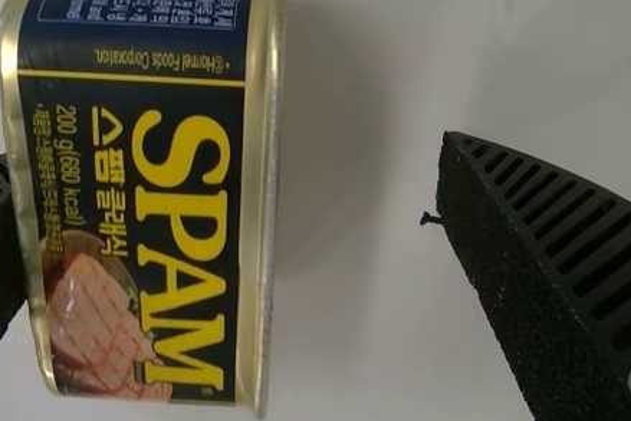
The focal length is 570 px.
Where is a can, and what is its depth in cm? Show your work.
Location: (141, 81)
Edges: (11, 183), (275, 197)
Size in the image = sqrt((275 - 11)**2 + (197 - 183)**2) = 264 px
Real size ~ 5.0 cm
Distance from the camera = focal length * real size / size in the image = 570 * 5.0 / 264 = 10.8 cm
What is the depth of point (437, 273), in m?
0.180
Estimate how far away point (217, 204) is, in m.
0.107
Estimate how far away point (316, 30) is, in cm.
15.2
